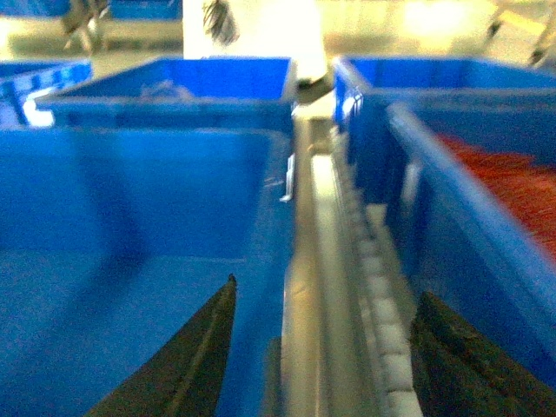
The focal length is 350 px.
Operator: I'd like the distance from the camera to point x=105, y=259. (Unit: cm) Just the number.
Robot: 40.1
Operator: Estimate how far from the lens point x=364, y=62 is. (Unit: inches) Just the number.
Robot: 32.9
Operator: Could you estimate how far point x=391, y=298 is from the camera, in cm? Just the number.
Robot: 39.4
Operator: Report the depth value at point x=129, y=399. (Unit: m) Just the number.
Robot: 0.061
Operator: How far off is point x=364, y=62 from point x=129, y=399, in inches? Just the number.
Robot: 35.5
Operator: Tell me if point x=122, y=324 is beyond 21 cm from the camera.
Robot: Yes.
